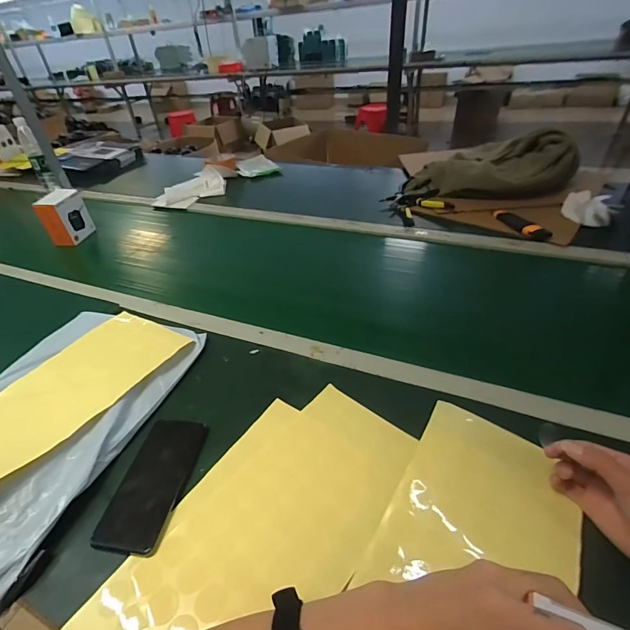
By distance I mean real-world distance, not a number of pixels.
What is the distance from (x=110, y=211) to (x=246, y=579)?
115.6 cm

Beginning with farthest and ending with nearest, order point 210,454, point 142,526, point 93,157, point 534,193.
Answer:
1. point 93,157
2. point 534,193
3. point 210,454
4. point 142,526

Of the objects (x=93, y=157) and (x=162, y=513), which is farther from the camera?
(x=93, y=157)

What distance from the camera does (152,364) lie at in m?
0.53

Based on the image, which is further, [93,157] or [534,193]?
[93,157]

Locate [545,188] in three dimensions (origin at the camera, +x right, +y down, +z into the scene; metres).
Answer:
(0.556, -0.305, 0.918)

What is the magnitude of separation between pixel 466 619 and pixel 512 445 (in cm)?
24.5

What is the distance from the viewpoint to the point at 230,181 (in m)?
1.26

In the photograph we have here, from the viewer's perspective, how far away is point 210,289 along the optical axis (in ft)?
2.78

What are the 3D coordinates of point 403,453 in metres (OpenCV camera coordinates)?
(0.098, 0.155, 0.403)

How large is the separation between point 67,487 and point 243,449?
0.20 m

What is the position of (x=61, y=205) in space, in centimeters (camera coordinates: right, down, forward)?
(-65.4, -28.2, 92.1)

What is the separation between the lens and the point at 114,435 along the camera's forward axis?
1.470 feet

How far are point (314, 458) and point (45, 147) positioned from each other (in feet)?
4.66

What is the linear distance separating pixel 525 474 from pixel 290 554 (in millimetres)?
267

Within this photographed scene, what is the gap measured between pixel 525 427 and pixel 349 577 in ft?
0.91

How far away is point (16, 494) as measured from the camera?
0.37 m

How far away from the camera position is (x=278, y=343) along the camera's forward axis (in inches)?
23.48

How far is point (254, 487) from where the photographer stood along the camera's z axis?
1.319ft

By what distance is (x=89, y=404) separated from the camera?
0.46 meters

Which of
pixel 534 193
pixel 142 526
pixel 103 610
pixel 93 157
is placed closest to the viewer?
pixel 103 610

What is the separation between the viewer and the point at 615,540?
338 mm
